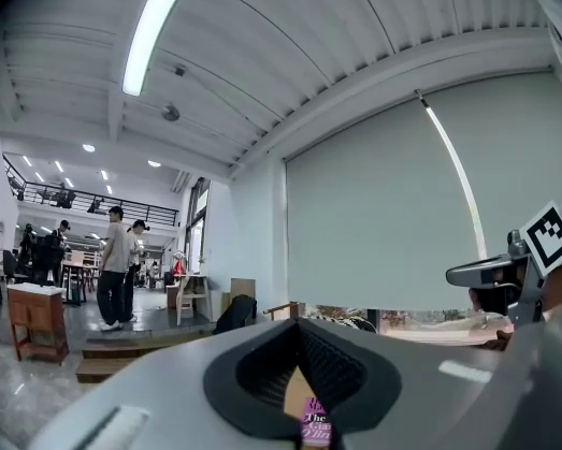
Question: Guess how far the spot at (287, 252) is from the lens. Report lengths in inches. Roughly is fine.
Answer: 73 in

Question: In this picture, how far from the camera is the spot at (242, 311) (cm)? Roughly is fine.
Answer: 134 cm

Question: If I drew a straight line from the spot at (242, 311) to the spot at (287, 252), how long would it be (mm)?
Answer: 809 mm

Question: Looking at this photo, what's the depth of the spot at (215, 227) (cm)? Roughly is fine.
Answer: 305 cm

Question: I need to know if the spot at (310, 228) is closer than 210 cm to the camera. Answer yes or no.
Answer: yes

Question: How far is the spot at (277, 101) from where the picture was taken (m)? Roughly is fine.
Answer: 1.65 m

